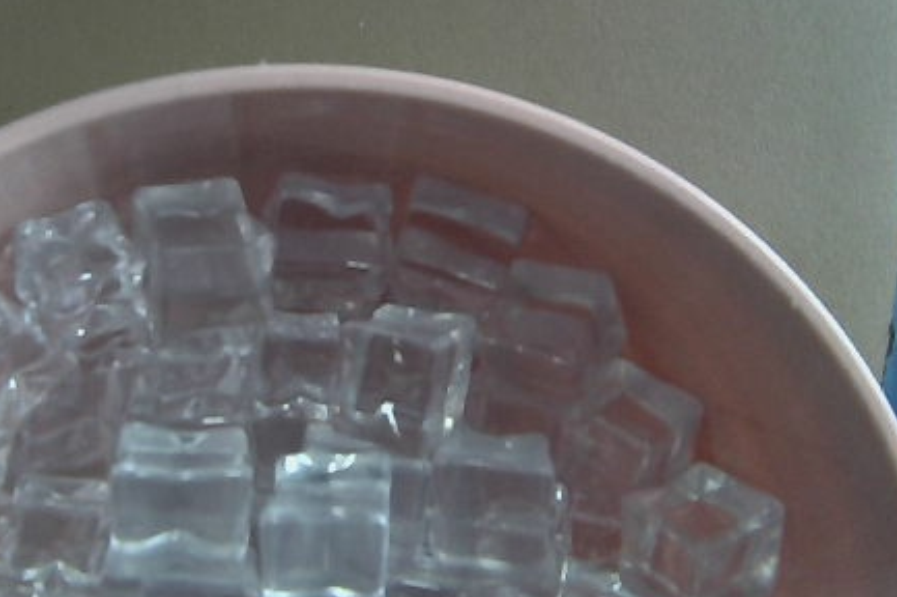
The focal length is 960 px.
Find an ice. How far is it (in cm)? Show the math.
Location: (699, 554)
Opposite edges: (625, 583), (782, 507)
Span in pixels = sqrt((782 - 625)^2 + (583 - 507)^2) = 174 px
Physical span ≈ 3.3 cm
Depth = focal length * physical span / span in pixels = 960 * 3.3 / 174 = 18.2 cm
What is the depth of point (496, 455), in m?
0.185
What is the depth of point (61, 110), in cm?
13.3
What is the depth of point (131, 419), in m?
0.183
